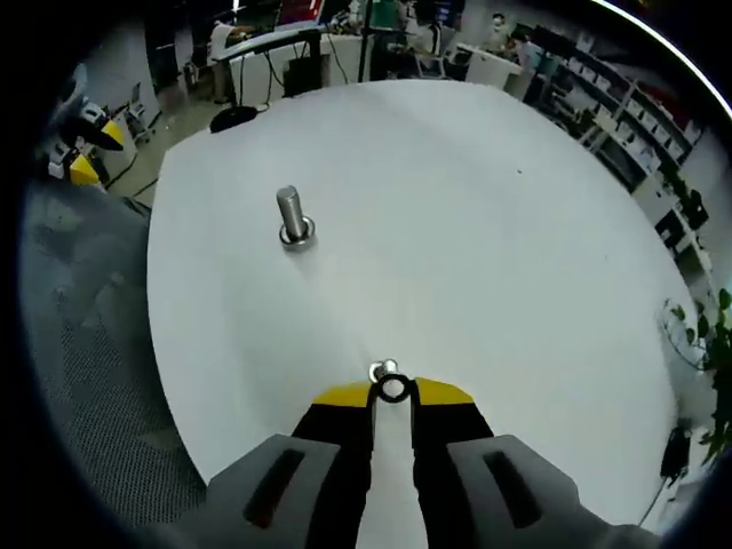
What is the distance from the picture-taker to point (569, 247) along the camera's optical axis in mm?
285

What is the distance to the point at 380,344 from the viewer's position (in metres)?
0.197

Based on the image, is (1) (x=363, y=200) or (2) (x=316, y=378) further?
(1) (x=363, y=200)

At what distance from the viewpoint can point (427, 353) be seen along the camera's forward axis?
197mm

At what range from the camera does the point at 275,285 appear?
213mm

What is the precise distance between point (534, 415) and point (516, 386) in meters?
0.041

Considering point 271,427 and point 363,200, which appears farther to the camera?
point 363,200

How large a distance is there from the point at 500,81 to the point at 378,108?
3292 mm

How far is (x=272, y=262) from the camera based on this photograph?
224 millimetres

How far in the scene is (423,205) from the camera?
0.928 ft

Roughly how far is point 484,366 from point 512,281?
10.3 centimetres

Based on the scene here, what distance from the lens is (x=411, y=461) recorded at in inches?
5.91

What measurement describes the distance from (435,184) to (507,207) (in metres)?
0.109

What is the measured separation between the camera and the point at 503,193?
0.318 meters

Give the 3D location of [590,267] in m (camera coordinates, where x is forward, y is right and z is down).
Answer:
(0.275, 0.318, -0.011)

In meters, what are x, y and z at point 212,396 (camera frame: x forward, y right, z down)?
(0.153, -0.152, 0.108)

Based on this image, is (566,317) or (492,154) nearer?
(566,317)
